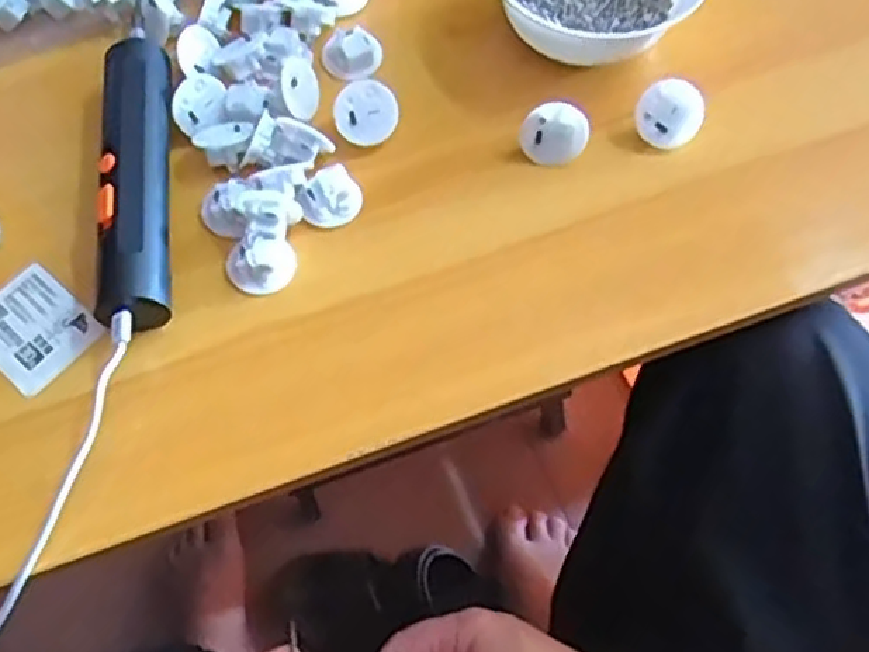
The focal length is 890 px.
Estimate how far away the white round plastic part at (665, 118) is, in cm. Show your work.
Opposite edges: (669, 77), (669, 150)
True size across the view ≈ 3.8 cm
Size in the image = 150 - 77 = 73 px
Distance from the camera = focal length * true size / size in the image = 890 * 3.8 / 73 = 46.3 cm
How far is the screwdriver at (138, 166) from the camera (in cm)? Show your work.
Opposite edges: (134, 36), (134, 332)
True size across the view ≈ 15.2 cm
Size in the image = 332 - 36 = 296 px
Distance from the camera = focal length * true size / size in the image = 890 * 15.2 / 296 = 45.7 cm
